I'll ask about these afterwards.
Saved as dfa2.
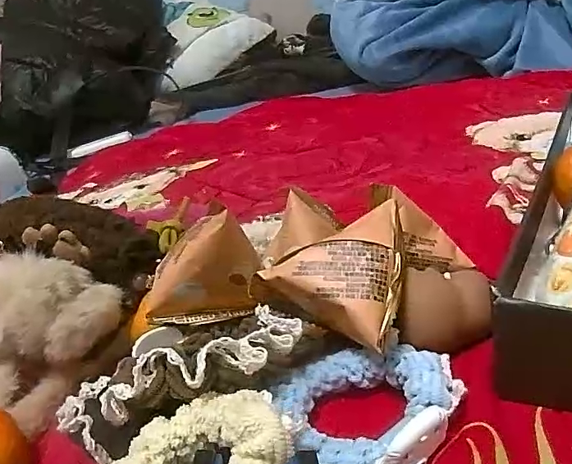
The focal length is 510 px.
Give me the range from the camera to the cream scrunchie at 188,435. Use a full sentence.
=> The camera sees the cream scrunchie at 188,435 at a depth of 11.9 cm.
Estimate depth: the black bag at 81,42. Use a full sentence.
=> Relative to the camera, the black bag at 81,42 sits at a depth of 103.4 cm.
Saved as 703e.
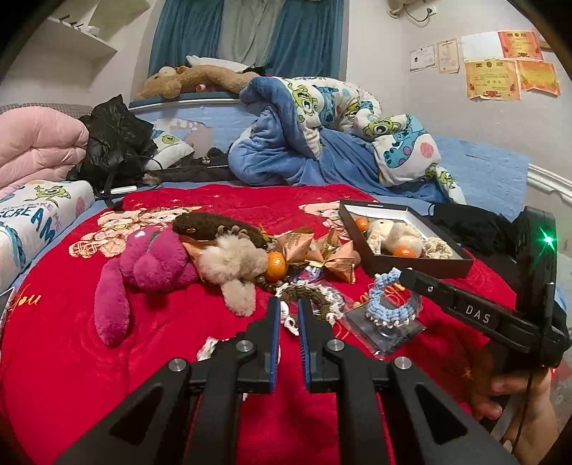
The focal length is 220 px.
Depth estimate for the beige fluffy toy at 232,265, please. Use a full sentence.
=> Relative to the camera, the beige fluffy toy at 232,265 sits at a depth of 22.7 cm.
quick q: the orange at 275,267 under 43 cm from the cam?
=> Yes.
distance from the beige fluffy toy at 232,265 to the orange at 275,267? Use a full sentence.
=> In the real scene, the beige fluffy toy at 232,265 and the orange at 275,267 are separated by 6.3 cm, point to point.
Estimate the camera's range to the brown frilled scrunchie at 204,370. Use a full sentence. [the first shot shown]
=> The distance from the camera to the brown frilled scrunchie at 204,370 comes out to 14.8 cm.
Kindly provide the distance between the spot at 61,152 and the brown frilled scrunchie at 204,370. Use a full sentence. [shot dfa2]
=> Measured in 3D, the distance from the spot at 61,152 to the brown frilled scrunchie at 204,370 is 89.6 cm.
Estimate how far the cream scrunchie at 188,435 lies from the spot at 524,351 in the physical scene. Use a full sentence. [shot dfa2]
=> The straight-line distance between the spot at 524,351 and the cream scrunchie at 188,435 is 9.8 cm.
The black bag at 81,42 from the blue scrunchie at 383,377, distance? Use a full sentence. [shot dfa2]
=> The estimated distance from the blue scrunchie at 383,377 to the black bag at 81,42 is 111.7 cm.
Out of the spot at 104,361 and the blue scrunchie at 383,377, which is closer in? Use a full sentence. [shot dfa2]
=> Between the spot at 104,361 and the blue scrunchie at 383,377, the one that comes first in depth is the blue scrunchie at 383,377.
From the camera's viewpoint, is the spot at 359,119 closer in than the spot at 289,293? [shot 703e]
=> No.
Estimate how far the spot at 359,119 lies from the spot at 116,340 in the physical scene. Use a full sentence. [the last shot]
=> As the crow flies, the spot at 116,340 to the spot at 359,119 is 130.7 cm.
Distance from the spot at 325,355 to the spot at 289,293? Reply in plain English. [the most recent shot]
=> Straight-line distance, the spot at 289,293 to the spot at 325,355: 16.8 cm.
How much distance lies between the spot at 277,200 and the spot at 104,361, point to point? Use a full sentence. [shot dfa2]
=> The estimated distance from the spot at 104,361 to the spot at 277,200 is 21.4 cm.
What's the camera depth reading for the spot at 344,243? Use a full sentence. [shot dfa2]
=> The z-distance from the camera to the spot at 344,243 is 16.6 cm.
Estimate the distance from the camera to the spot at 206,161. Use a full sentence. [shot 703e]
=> The z-distance from the camera to the spot at 206,161 is 106.1 cm.
